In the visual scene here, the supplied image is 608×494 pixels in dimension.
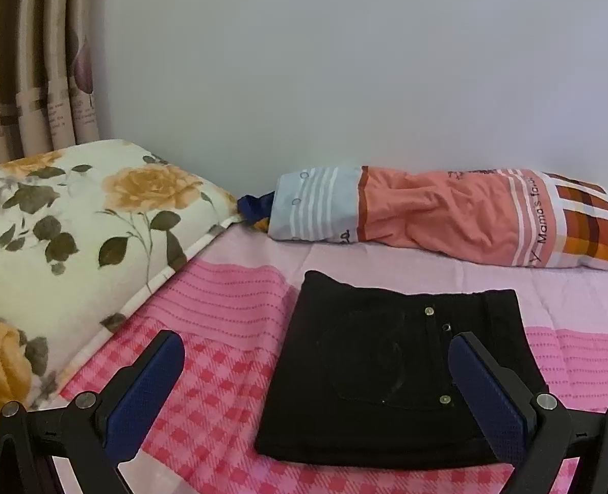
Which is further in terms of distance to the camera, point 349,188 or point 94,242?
point 349,188

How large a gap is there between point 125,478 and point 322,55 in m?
0.68

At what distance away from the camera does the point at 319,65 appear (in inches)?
20.77

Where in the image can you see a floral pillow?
(33, 253)

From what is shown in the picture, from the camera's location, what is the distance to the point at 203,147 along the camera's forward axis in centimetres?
68.2

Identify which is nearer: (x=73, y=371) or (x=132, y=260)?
(x=73, y=371)

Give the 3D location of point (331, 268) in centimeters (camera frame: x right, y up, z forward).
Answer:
(4.1, -3.1, 46.2)

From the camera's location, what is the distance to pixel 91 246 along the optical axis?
0.34 m

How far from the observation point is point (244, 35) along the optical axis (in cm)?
52.7

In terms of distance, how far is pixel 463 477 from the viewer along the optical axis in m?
0.19

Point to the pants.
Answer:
(396, 375)

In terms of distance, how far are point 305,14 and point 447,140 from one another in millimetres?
368

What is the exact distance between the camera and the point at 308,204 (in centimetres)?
50.9

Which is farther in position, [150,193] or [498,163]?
[498,163]

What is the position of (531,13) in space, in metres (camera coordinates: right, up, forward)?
(0.429, 0.443, 0.347)

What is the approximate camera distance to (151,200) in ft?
1.46

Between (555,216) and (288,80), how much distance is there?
55.5 cm

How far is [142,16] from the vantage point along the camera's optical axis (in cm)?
53.7

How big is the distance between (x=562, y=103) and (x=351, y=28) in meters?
0.45
